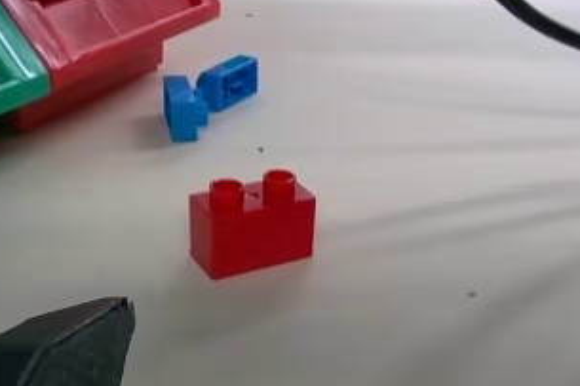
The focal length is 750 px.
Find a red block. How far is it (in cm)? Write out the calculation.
Pixel: (246, 227)
Endpoints: (191, 233), (315, 213)
Apparent size = sqrt((315 - 191)**2 + (233 - 213)**2) = 126 px
Physical size ~ 3.5 cm
Distance from the camera = focal length * physical size / apparent size = 750 * 3.5 / 126 = 20.8 cm
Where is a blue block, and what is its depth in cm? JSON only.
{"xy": [187, 113], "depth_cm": 28.1}
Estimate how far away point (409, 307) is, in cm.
20.2
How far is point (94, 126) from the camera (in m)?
0.29
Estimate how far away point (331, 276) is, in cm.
21.3
